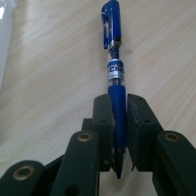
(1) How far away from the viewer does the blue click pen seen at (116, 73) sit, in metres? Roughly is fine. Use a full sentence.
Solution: In this image, the depth of the blue click pen seen at (116, 73) is roughly 0.11 metres.
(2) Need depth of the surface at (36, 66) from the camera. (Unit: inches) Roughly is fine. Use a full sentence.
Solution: The z-distance from the camera to the surface at (36, 66) is 6 inches.
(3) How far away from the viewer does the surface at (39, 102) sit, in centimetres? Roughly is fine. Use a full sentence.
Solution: Along the camera's viewing axis, the surface at (39, 102) is 13 centimetres out.
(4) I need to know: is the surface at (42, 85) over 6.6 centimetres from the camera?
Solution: yes
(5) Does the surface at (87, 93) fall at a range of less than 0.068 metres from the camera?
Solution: no
